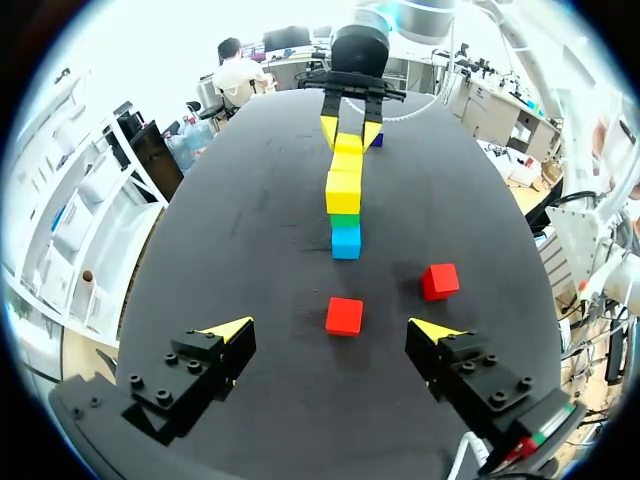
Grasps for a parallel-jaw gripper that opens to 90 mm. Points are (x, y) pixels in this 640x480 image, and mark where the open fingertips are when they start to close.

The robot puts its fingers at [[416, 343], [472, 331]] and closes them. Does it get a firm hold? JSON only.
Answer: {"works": false, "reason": "misses"}

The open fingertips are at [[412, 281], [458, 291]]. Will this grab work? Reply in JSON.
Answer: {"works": true}

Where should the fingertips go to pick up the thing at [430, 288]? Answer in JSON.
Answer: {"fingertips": [[405, 289], [463, 280]]}

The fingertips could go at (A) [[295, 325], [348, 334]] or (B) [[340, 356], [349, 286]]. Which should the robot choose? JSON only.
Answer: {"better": "B", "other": "finger_hits_object"}

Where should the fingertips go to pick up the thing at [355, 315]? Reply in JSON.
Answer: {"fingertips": [[317, 316], [370, 323]]}

